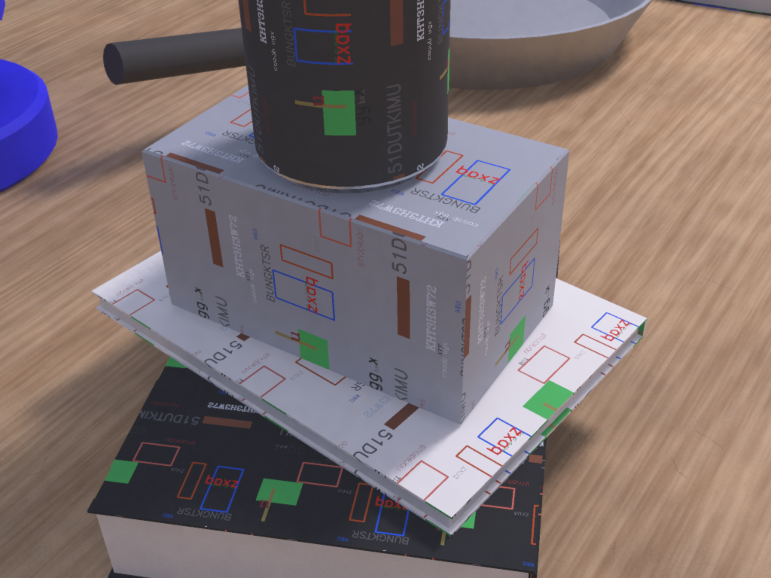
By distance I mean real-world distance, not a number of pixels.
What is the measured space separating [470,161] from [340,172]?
5.0 cm

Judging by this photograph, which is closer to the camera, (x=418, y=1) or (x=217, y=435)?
(x=418, y=1)

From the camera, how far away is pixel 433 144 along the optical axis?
0.316m

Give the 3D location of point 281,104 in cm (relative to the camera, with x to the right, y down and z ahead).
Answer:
(-3.2, -5.6, 29.9)

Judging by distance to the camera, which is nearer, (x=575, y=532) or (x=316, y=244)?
(x=316, y=244)

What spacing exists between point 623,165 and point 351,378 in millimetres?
270

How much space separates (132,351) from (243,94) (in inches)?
5.14

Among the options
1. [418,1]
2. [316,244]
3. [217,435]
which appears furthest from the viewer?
[217,435]

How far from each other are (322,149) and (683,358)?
0.666ft

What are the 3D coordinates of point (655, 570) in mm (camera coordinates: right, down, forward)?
(93, 97, 335)

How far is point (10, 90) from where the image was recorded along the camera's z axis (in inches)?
22.12

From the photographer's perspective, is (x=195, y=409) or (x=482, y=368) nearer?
(x=482, y=368)

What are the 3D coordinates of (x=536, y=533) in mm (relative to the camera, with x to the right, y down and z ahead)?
(47, 76, 304)

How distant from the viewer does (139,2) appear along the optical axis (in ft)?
2.493

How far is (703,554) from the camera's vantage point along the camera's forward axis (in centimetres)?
34.0

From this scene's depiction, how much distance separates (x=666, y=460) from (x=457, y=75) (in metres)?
0.322

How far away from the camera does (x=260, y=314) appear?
0.356 m

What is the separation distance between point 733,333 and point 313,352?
0.198 metres

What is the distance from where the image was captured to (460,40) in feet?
1.923

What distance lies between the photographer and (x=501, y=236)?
11.99 inches

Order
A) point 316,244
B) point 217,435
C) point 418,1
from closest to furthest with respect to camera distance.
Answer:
point 418,1 < point 316,244 < point 217,435

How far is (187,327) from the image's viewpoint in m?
0.373

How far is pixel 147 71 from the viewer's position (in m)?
0.520
